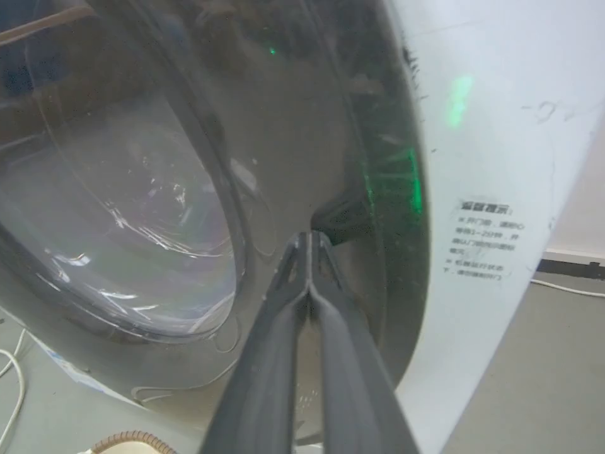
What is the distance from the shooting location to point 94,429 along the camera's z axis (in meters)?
0.530

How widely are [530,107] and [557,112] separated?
1.0 centimetres

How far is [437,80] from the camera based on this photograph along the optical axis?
0.122 metres

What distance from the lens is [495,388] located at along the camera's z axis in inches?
21.65

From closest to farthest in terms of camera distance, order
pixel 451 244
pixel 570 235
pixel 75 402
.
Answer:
pixel 451 244 → pixel 75 402 → pixel 570 235

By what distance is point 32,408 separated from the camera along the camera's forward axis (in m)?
0.563

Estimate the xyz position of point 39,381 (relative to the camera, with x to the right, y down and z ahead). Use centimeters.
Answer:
(-54.3, 32.0, 61.0)

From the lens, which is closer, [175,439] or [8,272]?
[8,272]

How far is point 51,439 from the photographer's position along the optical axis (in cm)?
51.7

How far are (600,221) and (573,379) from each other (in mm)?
341

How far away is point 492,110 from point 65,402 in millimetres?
795

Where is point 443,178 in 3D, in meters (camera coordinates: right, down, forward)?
(0.065, -0.023, 0.143)

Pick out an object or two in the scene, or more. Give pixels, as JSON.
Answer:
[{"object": "washing machine door", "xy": [279, 144]}]

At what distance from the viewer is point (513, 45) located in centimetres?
10.8

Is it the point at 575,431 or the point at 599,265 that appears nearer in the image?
the point at 575,431

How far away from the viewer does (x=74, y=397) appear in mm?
577

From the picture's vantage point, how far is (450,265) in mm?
167

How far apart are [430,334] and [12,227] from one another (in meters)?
0.394
